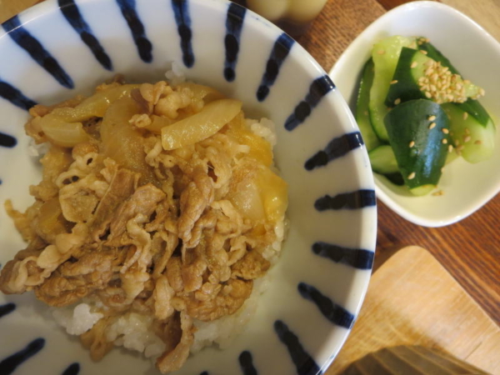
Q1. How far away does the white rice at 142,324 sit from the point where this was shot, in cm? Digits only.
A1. 23.3

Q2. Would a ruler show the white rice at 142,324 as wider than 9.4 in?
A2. No

